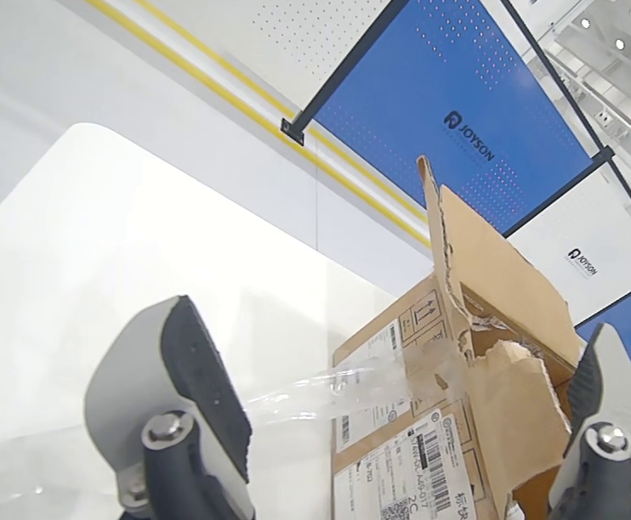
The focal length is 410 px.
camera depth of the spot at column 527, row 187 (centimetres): 238.5
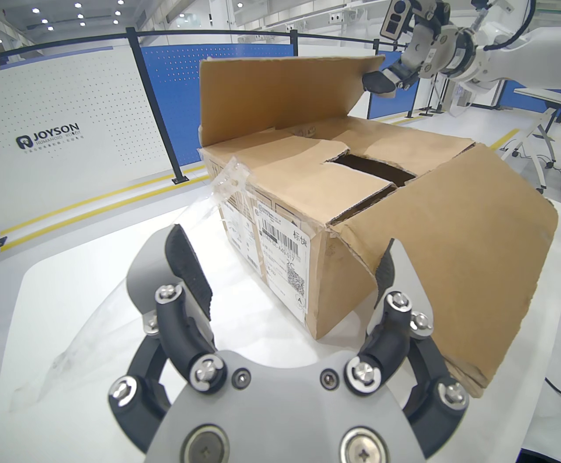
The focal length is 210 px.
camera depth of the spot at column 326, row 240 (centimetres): 14.5
